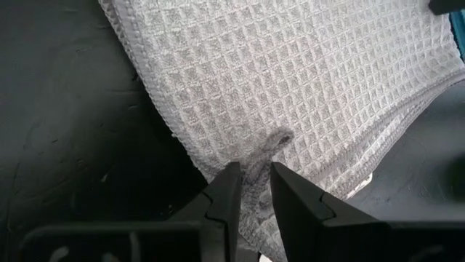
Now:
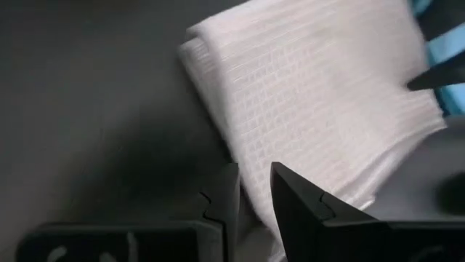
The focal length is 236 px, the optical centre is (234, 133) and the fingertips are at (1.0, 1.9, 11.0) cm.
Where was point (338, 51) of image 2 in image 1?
out of view
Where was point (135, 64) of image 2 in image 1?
out of view
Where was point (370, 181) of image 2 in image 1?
[370, 147]
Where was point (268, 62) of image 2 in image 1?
out of view
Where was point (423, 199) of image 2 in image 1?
[431, 177]
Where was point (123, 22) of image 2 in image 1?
out of view
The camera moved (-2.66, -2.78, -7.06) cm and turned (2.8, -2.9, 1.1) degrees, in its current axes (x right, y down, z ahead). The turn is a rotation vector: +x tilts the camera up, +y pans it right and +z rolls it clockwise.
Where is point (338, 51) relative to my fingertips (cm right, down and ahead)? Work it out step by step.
Match in image 1: out of view, so can't triangulate
Estimated depth ≈ 19.0 cm
Right of the camera ≈ 8.5 cm
Down from the camera ≈ -6.7 cm
From the fingertips = (right, down, depth) − fingertips = (8.5, -6.7, 19.0) − (1.0, 1.9, 11.0) = (7.5, -8.6, 8.0) cm
Would closing now pinch that exact spot? no
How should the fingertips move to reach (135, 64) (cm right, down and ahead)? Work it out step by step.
Match in image 1: out of view, so can't triangulate
Estimated depth ≈ 14.0 cm
Right of the camera = (x − centre x) × depth ÷ focal length = (135 − 234) × 14.0 ÷ 236 = -5.9 cm
Down from the camera = (y − centre y) × depth ÷ focal length = (64 − 133) × 14.0 ÷ 236 = -4.1 cm
From the fingertips = (right, down, depth) − fingertips = (-5.9, -4.1, 14.0) − (1.0, 1.9, 11.0) = (-6.9, -6.0, 3.0) cm
Would closing now pinch that exact spot? no
